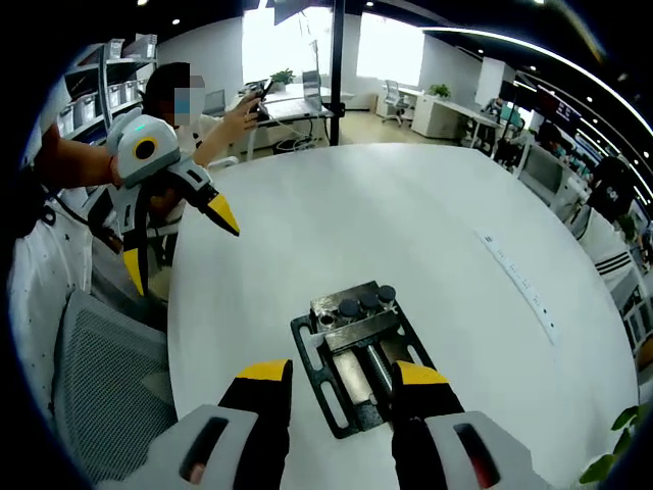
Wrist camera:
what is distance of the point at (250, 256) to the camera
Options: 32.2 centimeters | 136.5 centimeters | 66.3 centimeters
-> 32.2 centimeters
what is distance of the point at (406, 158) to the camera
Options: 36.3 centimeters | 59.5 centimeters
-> 59.5 centimeters
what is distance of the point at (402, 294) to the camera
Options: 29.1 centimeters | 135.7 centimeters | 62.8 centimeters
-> 29.1 centimeters
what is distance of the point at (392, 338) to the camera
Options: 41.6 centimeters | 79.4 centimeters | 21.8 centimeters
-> 21.8 centimeters
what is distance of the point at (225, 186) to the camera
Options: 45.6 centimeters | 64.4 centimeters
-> 45.6 centimeters
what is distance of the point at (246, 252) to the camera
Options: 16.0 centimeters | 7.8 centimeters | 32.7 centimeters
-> 32.7 centimeters
